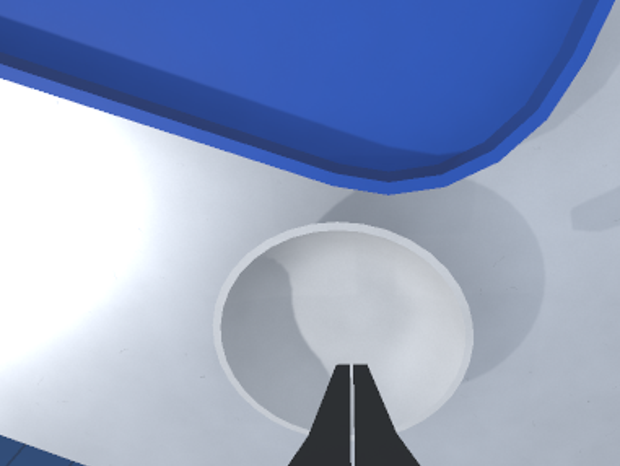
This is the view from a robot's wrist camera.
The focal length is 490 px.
I want to know how far the bowl @ (342, 318) is from the camera. Tell me briefly.
=> The bowl @ (342, 318) is at a depth of 0.203m.
Roughly how far is point (558, 10) from the bowl @ (342, 318) in the actual scene? Tell me briefly.
=> The Euclidean distance from point (558, 10) to the bowl @ (342, 318) measures 0.135m.
Given point (558, 10) and point (122, 243), return the one closer to the camera. Use a full sentence.
=> From the camera's viewpoint, the closer of point (558, 10) and point (122, 243) is point (558, 10).
Tell me the distance between the camera and point (443, 131). Use a full sentence.
=> From where the picture was taken, point (443, 131) is about 0.170m away.
Point (519, 230) and point (290, 382): which is further from the camera? Use a full sentence.
=> Of point (519, 230) and point (290, 382), the more distant from the viewpoint is point (290, 382).
Does the gap between the lens and point (519, 184) exceed 0.3m?
=> Nope
